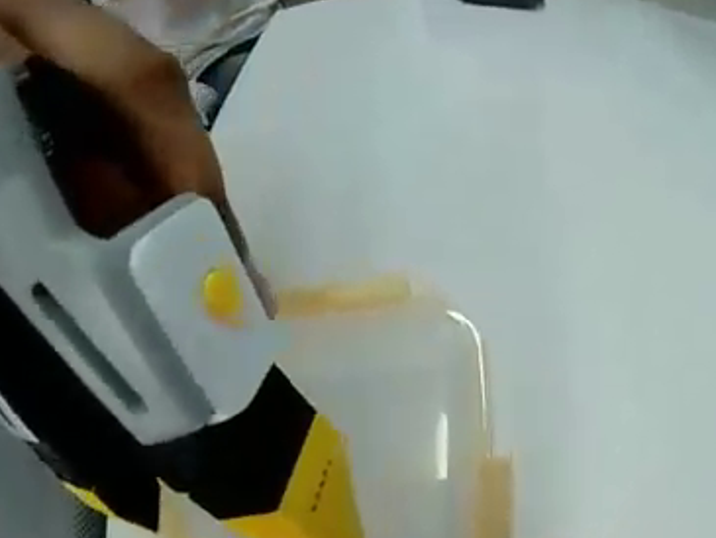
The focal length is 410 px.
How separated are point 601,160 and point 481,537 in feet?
0.802

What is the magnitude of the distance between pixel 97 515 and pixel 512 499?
26.7cm

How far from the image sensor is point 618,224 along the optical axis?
216mm

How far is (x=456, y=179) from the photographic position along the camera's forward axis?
25.6cm

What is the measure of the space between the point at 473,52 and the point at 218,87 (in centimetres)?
45.8

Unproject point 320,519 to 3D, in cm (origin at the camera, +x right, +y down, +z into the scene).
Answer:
(-0.8, 4.9, 7.1)

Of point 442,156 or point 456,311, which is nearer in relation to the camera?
point 456,311

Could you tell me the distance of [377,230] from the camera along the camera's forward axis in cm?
24.9

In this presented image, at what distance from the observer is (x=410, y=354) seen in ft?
0.672

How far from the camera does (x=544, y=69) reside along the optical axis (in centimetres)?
30.4

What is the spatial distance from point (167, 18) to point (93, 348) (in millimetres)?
808

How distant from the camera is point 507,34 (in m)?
0.344

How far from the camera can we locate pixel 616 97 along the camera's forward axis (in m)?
0.274

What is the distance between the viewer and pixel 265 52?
422 mm

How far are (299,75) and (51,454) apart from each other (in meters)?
0.374

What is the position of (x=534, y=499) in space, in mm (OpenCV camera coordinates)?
(82, 101, 154)

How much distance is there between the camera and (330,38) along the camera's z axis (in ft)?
1.315

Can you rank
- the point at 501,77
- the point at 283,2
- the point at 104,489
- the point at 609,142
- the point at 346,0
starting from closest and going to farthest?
the point at 104,489
the point at 609,142
the point at 501,77
the point at 346,0
the point at 283,2

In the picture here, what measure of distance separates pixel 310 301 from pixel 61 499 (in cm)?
21.8

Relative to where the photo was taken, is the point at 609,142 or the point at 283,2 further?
the point at 283,2

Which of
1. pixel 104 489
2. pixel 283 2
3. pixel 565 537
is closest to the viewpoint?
pixel 104 489

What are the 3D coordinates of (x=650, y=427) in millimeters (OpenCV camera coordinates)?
(145, 70, 156)

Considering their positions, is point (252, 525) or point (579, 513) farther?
point (579, 513)
